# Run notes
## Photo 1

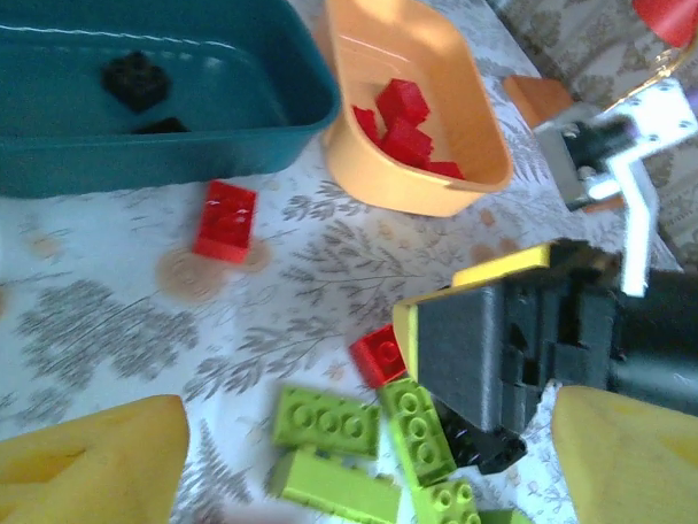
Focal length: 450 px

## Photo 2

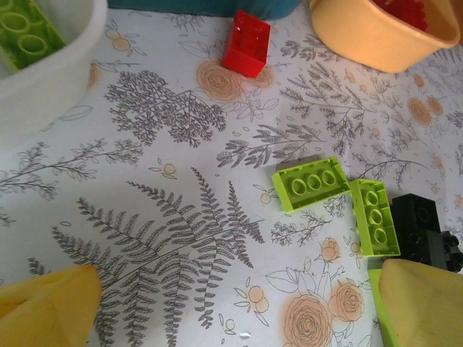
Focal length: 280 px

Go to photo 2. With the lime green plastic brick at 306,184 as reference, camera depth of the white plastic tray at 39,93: closer.
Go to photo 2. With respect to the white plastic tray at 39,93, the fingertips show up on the right side of the frame.
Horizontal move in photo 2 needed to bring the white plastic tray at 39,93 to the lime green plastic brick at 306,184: right.
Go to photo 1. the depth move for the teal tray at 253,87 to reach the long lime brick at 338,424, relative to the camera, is closer
